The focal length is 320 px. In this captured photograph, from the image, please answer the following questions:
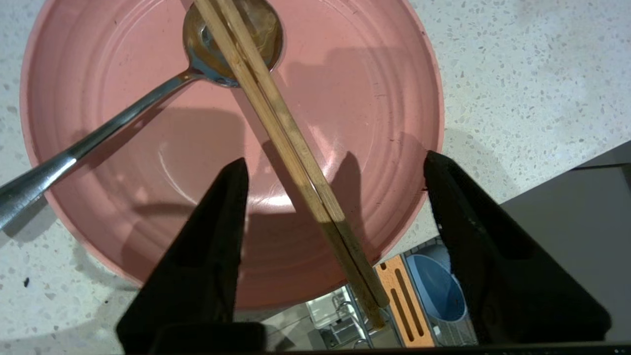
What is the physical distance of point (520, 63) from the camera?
24.2cm

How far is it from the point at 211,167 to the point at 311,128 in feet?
0.215

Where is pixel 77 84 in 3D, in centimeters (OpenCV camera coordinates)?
(-12.7, -5.3, 17.1)

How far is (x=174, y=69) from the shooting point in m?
0.191

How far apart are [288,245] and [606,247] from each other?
0.404 m

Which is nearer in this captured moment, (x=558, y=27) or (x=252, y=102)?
(x=252, y=102)

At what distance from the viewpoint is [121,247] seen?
158 mm

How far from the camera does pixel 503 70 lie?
239mm

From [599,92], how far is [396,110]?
0.194 meters

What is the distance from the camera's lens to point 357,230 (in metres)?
0.187

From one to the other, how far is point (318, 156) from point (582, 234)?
39.1 centimetres

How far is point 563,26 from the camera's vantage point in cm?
25.7

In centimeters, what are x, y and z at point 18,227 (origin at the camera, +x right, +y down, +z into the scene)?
(-16.1, 2.4, 17.5)

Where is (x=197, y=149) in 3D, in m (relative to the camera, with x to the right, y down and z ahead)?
(-0.069, -0.020, 0.191)

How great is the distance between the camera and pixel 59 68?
16.2cm

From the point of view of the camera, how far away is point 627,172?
1.049ft

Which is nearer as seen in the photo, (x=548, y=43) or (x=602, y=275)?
(x=548, y=43)

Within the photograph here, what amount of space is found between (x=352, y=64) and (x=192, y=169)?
0.119 m

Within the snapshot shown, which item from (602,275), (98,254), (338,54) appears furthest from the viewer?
(602,275)

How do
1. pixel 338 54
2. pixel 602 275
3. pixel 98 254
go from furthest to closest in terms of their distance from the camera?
pixel 602 275 → pixel 338 54 → pixel 98 254

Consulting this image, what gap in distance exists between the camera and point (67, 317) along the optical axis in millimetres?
175

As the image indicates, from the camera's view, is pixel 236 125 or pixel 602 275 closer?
pixel 236 125

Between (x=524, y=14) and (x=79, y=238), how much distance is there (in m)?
0.330
